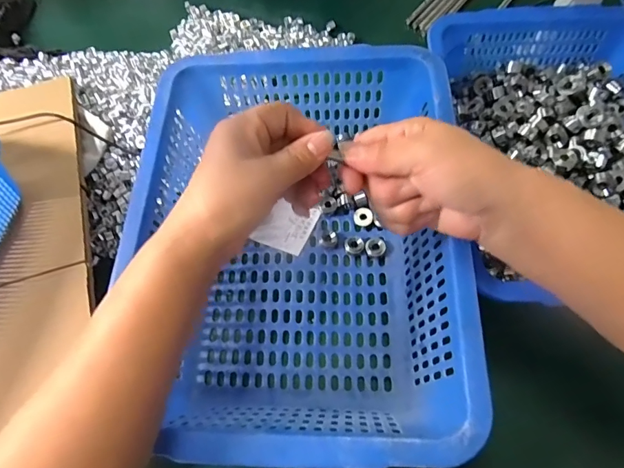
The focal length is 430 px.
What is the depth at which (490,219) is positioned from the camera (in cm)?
28.4

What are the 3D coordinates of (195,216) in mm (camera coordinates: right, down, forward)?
(-70, -10, 254)

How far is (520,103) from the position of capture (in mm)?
422

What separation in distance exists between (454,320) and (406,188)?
3.91 inches

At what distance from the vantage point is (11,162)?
1.396 ft

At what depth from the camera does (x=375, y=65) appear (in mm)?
416

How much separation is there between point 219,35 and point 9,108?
275 millimetres

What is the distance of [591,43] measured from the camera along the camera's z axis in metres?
0.47

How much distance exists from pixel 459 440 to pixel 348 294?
18.2cm

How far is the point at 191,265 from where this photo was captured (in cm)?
25.3

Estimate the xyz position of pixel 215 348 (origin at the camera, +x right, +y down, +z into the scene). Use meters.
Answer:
(-0.092, 0.110, 0.405)

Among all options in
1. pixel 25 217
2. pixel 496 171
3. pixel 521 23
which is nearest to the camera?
pixel 496 171

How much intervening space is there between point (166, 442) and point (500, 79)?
0.46 metres

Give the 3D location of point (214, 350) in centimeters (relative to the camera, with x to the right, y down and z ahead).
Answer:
(-9.3, 11.2, 40.4)

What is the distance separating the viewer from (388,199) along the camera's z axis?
0.971 feet

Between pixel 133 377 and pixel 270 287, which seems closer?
pixel 133 377

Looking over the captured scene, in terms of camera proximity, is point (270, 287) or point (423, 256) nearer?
point (423, 256)

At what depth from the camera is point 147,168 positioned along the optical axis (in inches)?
14.51

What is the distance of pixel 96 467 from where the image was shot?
0.22 m

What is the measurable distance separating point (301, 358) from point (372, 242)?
5.25 inches

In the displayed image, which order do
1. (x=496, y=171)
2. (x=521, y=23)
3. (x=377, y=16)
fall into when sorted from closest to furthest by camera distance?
(x=496, y=171) < (x=521, y=23) < (x=377, y=16)

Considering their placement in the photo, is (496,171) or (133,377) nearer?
(133,377)

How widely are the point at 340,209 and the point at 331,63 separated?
0.15 metres
